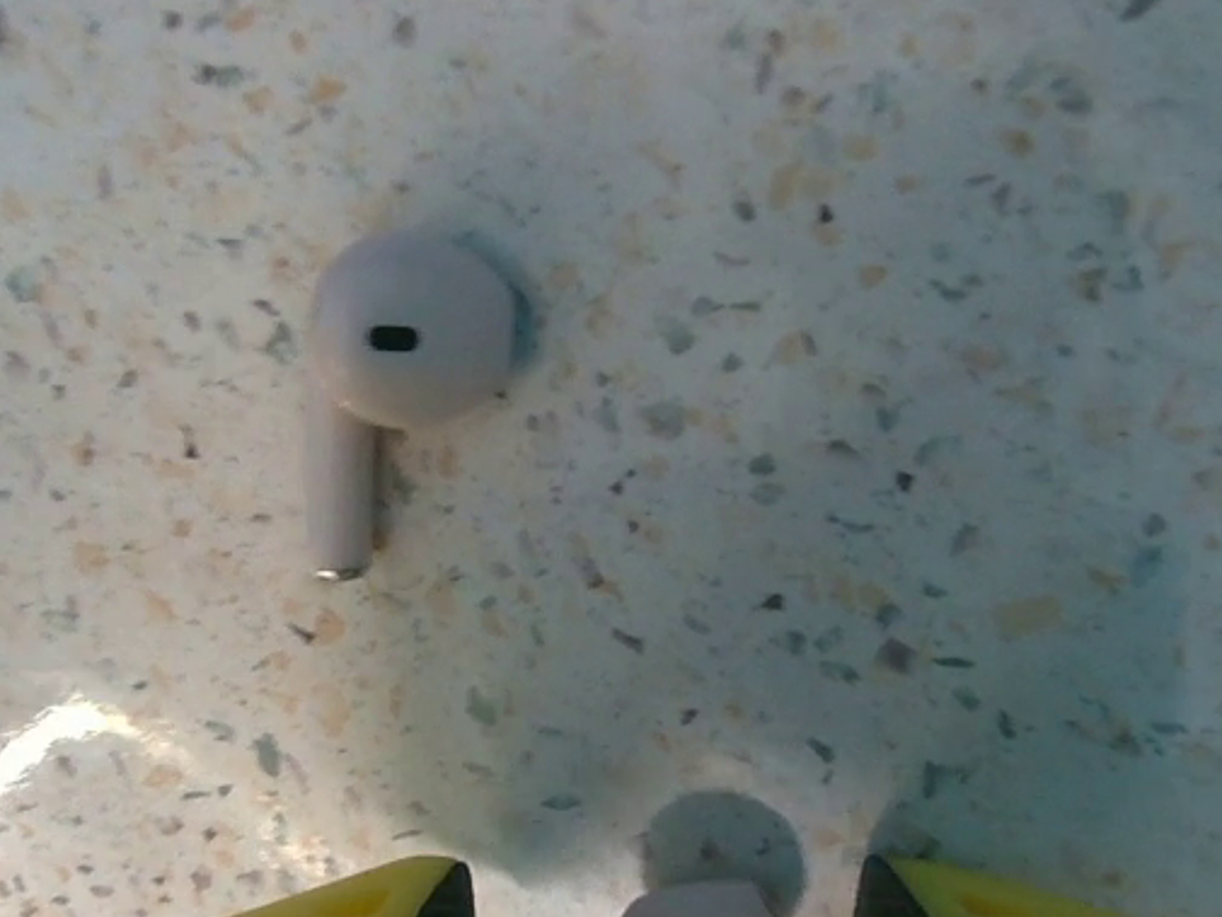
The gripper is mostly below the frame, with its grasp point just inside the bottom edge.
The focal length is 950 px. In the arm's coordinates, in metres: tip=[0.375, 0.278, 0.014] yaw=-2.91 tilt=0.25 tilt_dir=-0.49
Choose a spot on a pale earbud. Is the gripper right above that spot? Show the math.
Pale earbud: at (414, 315)
Spot straight below the gripper: (666, 901)
Gap right in the image ~ -0.017 m
Gap up in the image ~ 0.057 m
Image right, in the arm's axes = (cos(yaw), sin(yaw)) = (cos(-2.91), sin(-2.91)) = (-0.973, -0.230)
Image up, in the arm's axes = (-sin(yaw), cos(yaw)) = (0.230, -0.973)
Move = gap right * image right + gap up * image up = -0.017 * (-0.973, -0.230) + 0.057 * (0.230, -0.973) = (0.030, -0.052) m
New position = tip + move = (0.375, 0.278) + (0.030, -0.052) = (0.405, 0.226) m
Length of the move = sqrt(0.030**2 + (-0.052)**2) = 0.060 m
Lined up (within 0.02 m)? 0.060 >= 0.02, so no
